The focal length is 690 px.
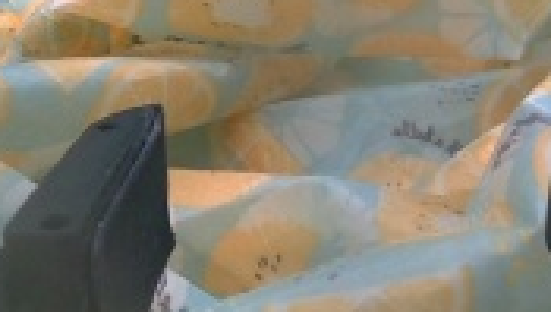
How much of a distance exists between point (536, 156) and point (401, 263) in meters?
0.042

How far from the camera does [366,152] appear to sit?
0.229 meters

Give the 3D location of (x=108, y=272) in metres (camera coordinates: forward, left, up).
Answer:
(0.075, 0.018, -0.012)

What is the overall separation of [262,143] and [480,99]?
2.96 inches

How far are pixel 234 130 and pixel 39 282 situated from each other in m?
0.173

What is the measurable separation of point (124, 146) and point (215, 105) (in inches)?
5.71

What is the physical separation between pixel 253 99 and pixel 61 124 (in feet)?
0.220

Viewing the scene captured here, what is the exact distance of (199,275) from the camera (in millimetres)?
180

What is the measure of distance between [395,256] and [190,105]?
12.1 centimetres

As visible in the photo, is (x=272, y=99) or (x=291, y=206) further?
(x=272, y=99)

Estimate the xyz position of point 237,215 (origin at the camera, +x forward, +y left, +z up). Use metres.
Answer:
(0.179, 0.010, -0.015)

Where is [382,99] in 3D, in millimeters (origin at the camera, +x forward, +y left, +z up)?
(233, -37, 20)

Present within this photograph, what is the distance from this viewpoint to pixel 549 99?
0.525 ft

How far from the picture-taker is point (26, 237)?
0.070 m

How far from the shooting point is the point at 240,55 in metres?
0.237

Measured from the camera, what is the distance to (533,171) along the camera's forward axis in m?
0.133

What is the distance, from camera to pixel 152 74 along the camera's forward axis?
21.9 centimetres

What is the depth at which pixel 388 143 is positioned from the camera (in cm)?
22.8

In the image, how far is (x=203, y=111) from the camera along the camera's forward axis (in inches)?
9.12
